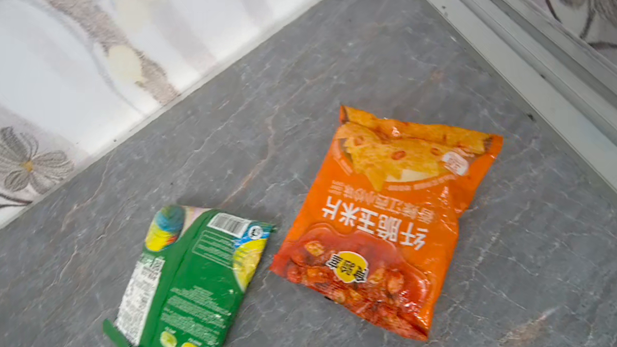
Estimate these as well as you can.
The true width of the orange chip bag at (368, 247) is 120 millimeters.
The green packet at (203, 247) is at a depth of 300 millimeters.
